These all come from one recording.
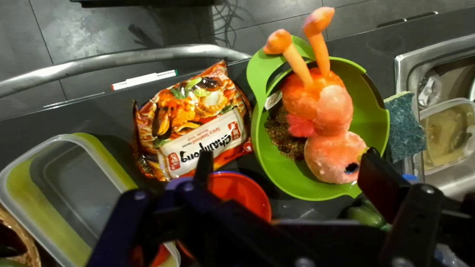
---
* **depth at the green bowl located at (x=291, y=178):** 16in
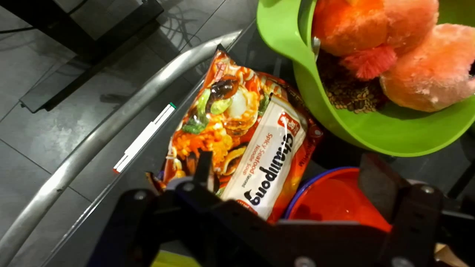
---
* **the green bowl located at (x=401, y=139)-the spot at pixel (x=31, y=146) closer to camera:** The green bowl located at (x=401, y=139)
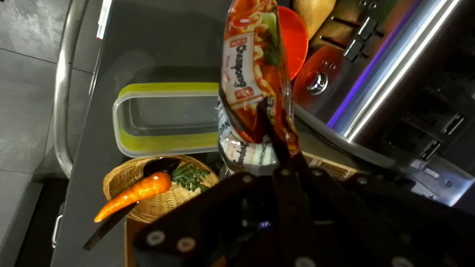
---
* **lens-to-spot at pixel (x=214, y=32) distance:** 18in
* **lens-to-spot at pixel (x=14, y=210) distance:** 55in
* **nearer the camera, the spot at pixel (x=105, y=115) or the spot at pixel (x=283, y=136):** The spot at pixel (x=283, y=136)
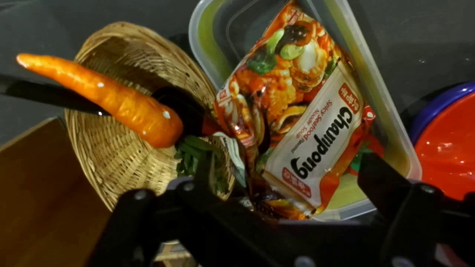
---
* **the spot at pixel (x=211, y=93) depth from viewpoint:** 9in
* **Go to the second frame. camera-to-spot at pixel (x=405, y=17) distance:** 8in
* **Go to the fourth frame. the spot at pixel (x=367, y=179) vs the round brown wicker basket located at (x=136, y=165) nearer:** The spot at pixel (x=367, y=179)
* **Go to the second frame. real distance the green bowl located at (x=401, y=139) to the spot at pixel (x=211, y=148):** 7in
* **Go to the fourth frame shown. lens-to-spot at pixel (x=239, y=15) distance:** 10in
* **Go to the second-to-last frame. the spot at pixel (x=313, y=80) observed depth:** 18in
